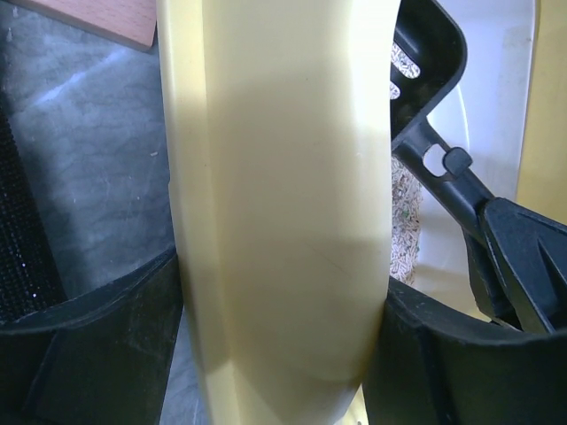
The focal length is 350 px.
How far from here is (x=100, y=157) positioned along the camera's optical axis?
0.178m

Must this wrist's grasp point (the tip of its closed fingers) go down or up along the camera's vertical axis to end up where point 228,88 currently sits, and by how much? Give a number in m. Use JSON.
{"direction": "up", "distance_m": 0.058}

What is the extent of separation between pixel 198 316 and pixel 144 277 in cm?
3.5

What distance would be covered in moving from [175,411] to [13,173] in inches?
7.27

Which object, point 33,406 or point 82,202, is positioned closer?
point 33,406

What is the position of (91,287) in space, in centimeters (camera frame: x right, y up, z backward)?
(-10.4, -4.0, -18.8)

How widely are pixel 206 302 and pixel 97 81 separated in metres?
0.124

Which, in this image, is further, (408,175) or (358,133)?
(408,175)

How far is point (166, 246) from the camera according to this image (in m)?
0.207

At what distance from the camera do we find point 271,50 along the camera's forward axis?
0.098m

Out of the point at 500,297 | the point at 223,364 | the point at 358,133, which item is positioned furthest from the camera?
the point at 500,297

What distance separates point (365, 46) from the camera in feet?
0.281

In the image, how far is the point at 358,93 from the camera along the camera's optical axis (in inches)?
3.45

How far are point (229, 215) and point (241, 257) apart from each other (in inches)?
0.60

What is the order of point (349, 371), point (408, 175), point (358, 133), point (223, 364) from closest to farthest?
1. point (358, 133)
2. point (349, 371)
3. point (223, 364)
4. point (408, 175)

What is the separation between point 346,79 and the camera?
88 mm

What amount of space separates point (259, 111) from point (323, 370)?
8.6cm

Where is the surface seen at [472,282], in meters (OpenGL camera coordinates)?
(0.121, -0.043, -0.218)

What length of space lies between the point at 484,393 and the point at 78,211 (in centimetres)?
18.6

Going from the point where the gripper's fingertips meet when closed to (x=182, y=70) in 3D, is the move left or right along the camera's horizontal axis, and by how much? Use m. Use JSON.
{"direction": "left", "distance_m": 0.027}

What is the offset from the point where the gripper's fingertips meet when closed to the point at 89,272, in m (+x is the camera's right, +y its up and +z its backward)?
(-0.098, -0.013, -0.036)

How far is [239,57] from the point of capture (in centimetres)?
10.6

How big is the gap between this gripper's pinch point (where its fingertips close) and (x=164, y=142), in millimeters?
95

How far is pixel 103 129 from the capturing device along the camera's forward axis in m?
0.176

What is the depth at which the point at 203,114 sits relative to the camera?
11.9 cm

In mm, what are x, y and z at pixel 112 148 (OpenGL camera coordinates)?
(-88, 35, -180)

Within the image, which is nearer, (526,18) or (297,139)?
(297,139)
